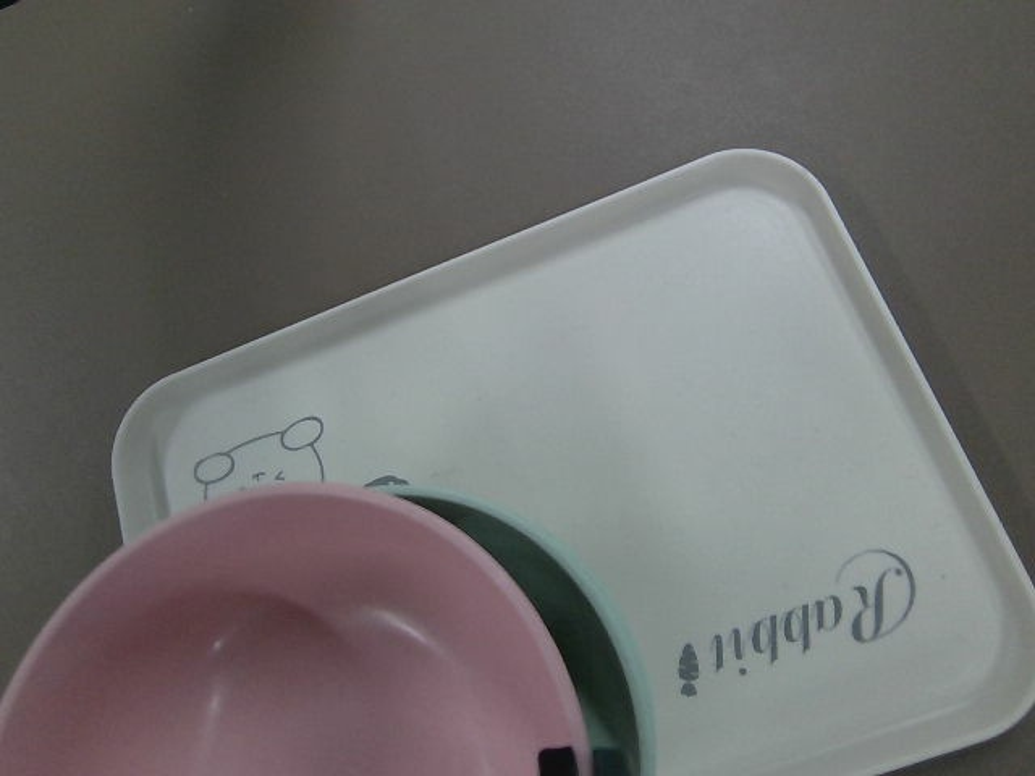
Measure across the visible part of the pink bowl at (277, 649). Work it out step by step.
Physical size ≈ 12.2 cm
Edges: (42, 629), (545, 629)
Size in pixels = 545 − 42 = 503 px
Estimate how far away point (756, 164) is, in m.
0.29
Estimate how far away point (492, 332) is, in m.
0.31
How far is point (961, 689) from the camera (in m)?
0.24
